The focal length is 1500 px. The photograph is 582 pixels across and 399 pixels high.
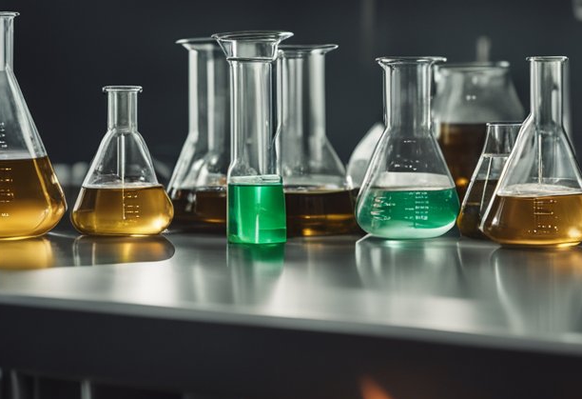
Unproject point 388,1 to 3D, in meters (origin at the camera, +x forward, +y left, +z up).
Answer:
(3.50, -0.23, 0.46)

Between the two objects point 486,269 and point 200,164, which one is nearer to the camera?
point 486,269

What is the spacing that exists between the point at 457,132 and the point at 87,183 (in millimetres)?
351

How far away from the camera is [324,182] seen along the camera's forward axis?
1298 mm

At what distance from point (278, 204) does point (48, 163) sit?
231mm

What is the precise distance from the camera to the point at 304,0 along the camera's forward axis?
365cm

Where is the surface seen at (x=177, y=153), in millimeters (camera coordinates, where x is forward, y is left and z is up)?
(3470, 259, 104)

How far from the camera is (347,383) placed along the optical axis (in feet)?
2.65

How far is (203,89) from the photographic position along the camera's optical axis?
144cm

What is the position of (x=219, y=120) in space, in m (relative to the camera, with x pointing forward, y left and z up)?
(1.40, 0.07, 0.07)

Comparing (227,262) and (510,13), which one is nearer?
(227,262)

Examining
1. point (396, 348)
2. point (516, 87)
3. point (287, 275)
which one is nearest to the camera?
point (396, 348)

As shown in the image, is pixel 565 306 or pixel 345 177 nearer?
pixel 565 306

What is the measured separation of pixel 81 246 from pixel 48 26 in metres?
2.92

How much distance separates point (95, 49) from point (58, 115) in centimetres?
20

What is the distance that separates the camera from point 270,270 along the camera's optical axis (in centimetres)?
104

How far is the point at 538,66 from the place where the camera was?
1.15m

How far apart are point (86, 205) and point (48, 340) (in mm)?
397

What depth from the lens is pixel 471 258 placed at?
43.0 inches

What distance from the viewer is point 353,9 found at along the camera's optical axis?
3.56m

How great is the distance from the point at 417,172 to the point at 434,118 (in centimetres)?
17

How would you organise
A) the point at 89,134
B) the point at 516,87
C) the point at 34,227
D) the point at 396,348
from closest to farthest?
the point at 396,348 < the point at 34,227 < the point at 516,87 < the point at 89,134

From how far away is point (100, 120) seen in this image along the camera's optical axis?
13.0 ft
